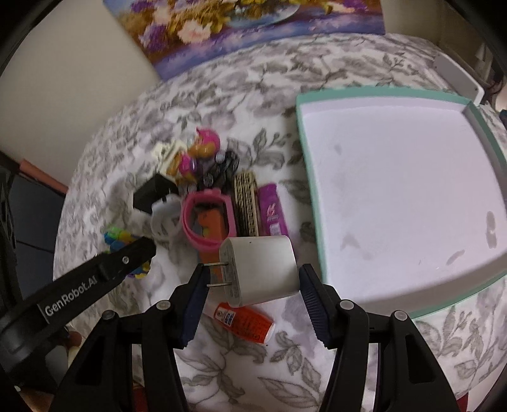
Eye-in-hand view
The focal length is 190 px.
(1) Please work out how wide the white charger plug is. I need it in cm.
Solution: 4.6
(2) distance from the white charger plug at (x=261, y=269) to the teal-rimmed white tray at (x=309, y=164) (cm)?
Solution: 9.9
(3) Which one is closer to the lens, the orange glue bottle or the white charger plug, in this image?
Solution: white charger plug
